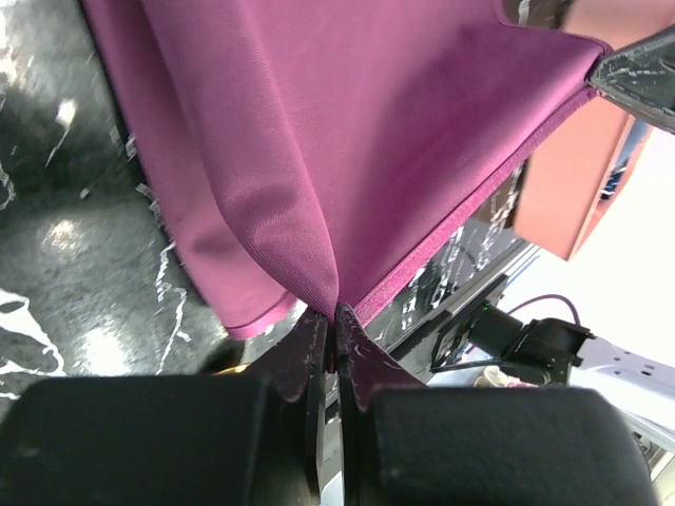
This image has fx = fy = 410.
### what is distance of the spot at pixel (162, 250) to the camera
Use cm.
Maybe 16.5 cm.

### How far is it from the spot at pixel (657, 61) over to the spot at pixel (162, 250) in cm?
About 26.3 cm apart.

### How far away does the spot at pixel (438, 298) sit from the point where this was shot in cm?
Approximately 45.8 cm.

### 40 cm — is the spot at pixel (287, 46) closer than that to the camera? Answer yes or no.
Yes

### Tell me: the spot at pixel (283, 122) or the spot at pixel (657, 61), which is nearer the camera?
The closer one is the spot at pixel (283, 122).

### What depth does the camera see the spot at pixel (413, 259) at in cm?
Close to 16.9 cm.

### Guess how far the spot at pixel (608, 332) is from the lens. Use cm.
About 77.0 cm.

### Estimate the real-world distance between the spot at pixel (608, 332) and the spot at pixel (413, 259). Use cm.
About 78.1 cm apart.

